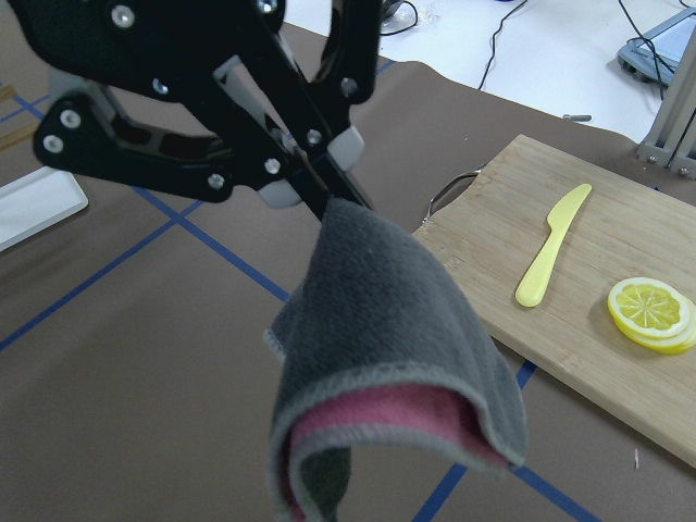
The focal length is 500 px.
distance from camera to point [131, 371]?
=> It's 0.457 m away.
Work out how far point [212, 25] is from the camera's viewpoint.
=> 0.140 m from the camera.
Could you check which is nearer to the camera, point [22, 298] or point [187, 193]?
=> Going with point [187, 193].
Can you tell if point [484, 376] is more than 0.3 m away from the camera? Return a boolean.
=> false
